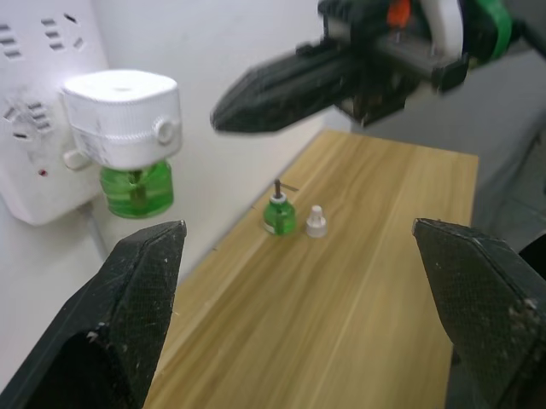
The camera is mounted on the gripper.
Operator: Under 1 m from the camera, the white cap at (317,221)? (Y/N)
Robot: Y.
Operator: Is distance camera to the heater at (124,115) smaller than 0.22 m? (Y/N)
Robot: Y.
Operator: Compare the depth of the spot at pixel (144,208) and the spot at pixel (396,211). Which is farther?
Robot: spot at pixel (396,211)
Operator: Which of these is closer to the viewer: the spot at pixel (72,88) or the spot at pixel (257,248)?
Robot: spot at pixel (72,88)
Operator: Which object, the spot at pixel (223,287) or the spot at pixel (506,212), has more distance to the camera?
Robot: spot at pixel (506,212)
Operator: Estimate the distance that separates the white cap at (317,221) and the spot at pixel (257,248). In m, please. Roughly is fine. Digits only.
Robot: 0.09
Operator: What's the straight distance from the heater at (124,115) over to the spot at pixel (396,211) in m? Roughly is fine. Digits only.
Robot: 0.41
